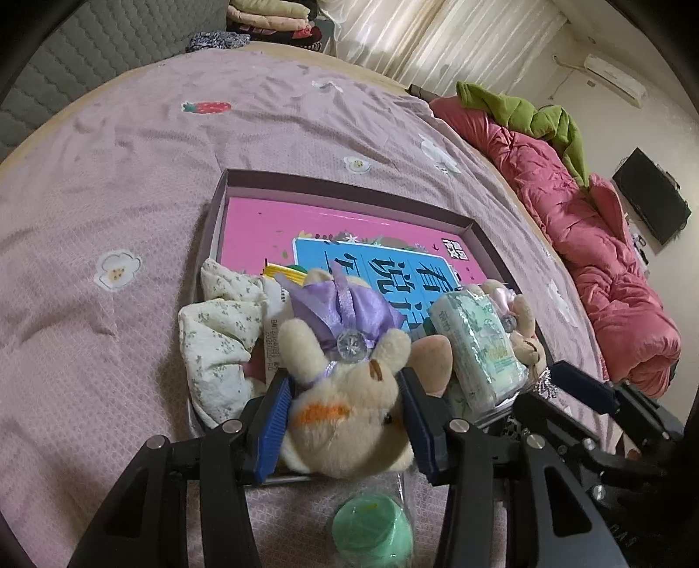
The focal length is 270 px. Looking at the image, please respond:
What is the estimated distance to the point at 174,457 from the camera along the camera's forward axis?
0.201 feet

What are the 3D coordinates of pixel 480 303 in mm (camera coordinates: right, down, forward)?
(92, -2, 169)

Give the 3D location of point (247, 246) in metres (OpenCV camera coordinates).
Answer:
(-0.075, -0.044, 0.189)

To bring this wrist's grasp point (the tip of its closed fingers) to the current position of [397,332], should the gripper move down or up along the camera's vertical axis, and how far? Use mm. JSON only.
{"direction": "up", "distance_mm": 22}

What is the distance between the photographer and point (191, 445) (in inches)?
2.70

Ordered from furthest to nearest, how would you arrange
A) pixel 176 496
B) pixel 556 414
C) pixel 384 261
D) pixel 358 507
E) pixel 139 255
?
pixel 384 261 > pixel 139 255 > pixel 358 507 > pixel 556 414 > pixel 176 496

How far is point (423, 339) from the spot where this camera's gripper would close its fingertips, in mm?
50

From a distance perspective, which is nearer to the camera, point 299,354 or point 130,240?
point 299,354

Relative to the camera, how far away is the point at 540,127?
64.5cm

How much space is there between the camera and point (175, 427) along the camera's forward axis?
0.109 meters

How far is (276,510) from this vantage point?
0.339 ft

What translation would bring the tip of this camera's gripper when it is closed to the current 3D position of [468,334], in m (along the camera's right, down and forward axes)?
(0.071, -0.018, 0.014)

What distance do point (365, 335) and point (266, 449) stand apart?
6.4cm

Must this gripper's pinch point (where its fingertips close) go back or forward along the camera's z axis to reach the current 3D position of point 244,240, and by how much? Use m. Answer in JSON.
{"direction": "forward", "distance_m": 0.061}

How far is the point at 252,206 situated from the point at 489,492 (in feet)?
0.799

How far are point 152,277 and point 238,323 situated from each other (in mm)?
86

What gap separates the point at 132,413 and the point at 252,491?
0.076 metres

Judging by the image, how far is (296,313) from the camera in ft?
0.383

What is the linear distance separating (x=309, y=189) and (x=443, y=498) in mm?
277

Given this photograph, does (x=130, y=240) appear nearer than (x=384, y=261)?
Yes

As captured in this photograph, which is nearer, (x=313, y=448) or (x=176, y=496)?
(x=176, y=496)

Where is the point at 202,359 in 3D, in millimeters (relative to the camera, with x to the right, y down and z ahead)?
(-58, 22, 95)

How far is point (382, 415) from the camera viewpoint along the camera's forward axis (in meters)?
0.096

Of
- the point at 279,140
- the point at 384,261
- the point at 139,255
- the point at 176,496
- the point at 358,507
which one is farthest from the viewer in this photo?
the point at 279,140

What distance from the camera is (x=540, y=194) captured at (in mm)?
629

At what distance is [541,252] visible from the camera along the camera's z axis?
0.463m

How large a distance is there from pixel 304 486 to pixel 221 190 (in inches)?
8.29
